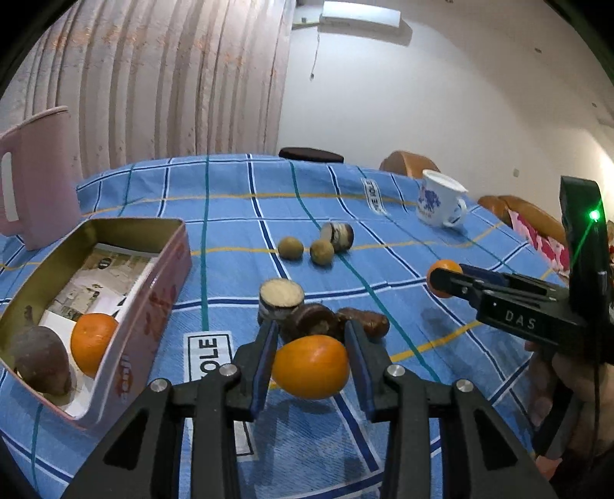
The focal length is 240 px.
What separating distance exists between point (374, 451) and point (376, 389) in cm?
7.5

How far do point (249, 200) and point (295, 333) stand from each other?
28.2 centimetres

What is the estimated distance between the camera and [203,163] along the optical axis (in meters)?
0.365

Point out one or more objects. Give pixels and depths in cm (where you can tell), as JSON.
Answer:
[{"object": "orange fruit", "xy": [311, 365], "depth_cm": 10.1}, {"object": "tablecloth", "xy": [345, 199], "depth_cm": 42.4}, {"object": "dark brown fruit", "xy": [38, 360]}]

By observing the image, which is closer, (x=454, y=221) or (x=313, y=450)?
(x=313, y=450)

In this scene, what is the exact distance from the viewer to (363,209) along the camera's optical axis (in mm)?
422

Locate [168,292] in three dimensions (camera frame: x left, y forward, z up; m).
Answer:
(0.112, 0.163, -0.022)

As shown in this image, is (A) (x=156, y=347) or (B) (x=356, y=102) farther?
(B) (x=356, y=102)

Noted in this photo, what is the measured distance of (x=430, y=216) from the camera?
0.423 meters

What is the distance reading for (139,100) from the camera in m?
0.715

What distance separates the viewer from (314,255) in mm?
248

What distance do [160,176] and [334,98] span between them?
2.428m

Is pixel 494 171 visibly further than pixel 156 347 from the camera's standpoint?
Yes

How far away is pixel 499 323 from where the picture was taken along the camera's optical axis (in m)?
0.099

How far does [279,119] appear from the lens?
2219mm

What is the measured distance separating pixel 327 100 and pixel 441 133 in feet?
4.235

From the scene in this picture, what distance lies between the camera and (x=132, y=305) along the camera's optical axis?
0.366 ft

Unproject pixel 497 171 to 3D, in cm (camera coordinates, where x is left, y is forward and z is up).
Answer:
(-224.2, 198.1, 110.6)
